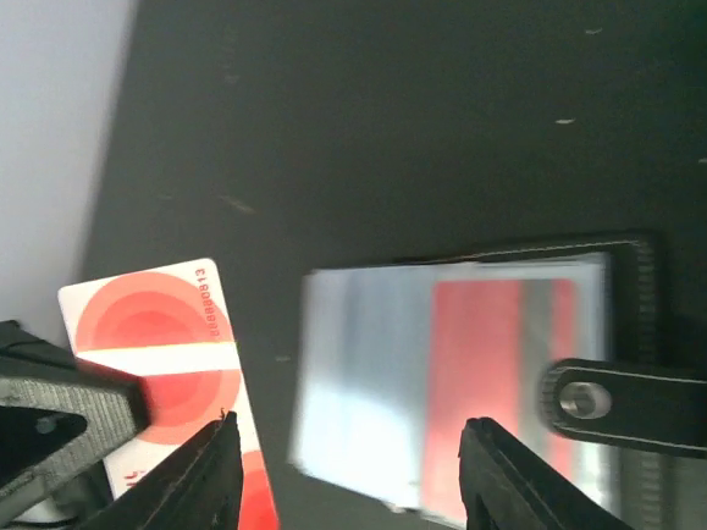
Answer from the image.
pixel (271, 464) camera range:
25 cm
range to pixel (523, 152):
18 cm
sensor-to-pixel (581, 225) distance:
16 cm
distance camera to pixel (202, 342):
14 cm
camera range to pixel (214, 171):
34 cm
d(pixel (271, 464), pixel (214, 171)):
21 cm
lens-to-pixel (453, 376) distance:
18 cm
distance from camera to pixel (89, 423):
14 cm
